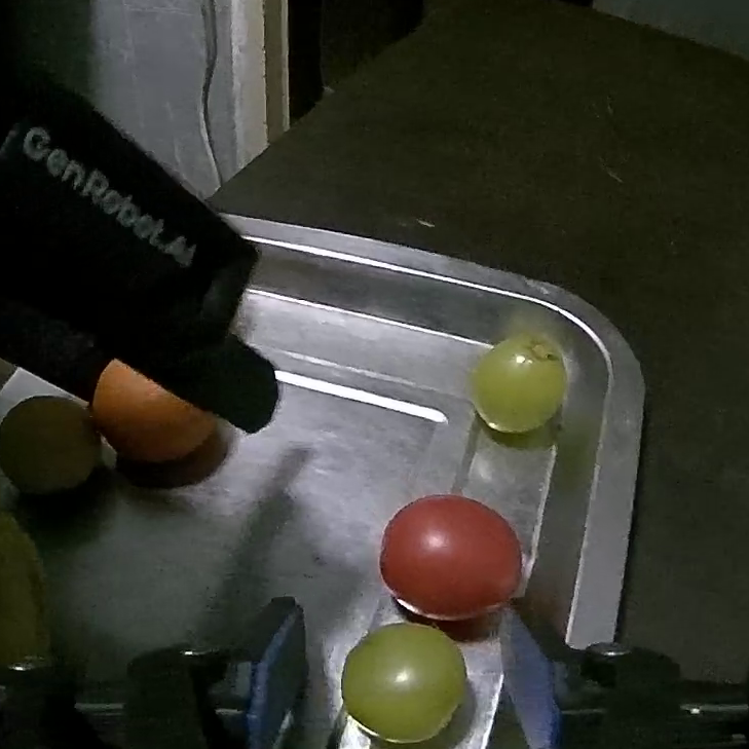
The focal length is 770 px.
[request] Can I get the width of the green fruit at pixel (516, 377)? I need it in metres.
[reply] about 0.027 m
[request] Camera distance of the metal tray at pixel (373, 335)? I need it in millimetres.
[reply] about 243 mm
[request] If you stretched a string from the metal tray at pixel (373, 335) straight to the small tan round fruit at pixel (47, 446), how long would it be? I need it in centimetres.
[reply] about 10.7 cm
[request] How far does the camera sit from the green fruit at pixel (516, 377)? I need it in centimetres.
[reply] about 20.6 cm
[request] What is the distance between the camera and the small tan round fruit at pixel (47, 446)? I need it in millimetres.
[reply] about 184 mm
